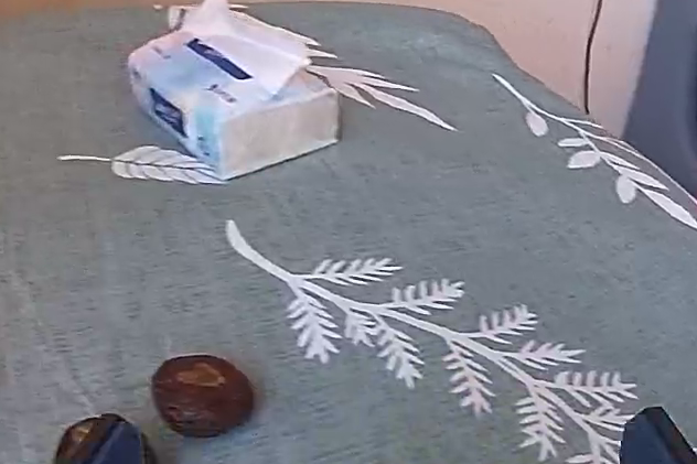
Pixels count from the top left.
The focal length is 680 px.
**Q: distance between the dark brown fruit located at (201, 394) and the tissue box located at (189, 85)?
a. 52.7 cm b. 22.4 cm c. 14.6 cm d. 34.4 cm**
b

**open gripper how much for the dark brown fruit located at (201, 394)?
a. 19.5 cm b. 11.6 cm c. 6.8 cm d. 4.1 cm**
d

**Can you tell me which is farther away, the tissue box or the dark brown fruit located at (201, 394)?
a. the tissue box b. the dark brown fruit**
a

